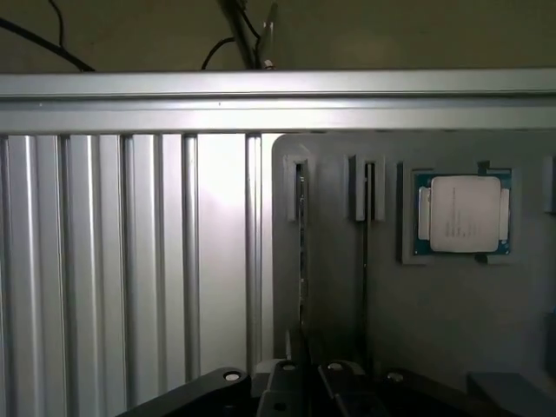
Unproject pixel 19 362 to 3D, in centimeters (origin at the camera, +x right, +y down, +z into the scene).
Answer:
(-16.8, 9.8, 22.0)

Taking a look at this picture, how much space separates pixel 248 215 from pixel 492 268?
0.148 metres

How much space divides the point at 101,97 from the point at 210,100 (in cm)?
6.9

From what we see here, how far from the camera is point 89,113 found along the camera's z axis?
0.211 metres

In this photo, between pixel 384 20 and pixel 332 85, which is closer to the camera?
pixel 332 85

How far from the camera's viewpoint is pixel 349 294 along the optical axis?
201mm

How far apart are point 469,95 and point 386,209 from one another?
0.288ft

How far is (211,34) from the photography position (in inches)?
40.24

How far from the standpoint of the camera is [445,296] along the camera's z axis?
7.87 inches

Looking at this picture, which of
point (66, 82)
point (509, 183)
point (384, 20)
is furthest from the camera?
point (384, 20)

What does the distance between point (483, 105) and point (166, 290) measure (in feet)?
0.740

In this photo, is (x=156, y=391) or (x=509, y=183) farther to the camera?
(x=156, y=391)

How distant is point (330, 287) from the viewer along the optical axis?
202 mm

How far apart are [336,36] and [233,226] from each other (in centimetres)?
98.0

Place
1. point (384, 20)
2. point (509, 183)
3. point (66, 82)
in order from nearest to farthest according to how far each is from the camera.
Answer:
point (509, 183), point (66, 82), point (384, 20)

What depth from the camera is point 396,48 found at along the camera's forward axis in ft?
3.295

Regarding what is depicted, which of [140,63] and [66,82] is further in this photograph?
[140,63]

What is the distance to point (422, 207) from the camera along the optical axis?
0.187 metres

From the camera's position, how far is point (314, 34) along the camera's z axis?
101.1 cm

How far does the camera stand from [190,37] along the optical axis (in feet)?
3.363

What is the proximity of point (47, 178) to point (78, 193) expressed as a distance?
0.022 m

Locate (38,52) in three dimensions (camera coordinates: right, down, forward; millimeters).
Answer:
(-748, -502, 1060)

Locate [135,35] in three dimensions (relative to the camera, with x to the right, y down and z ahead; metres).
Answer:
(-0.431, -0.541, 1.033)
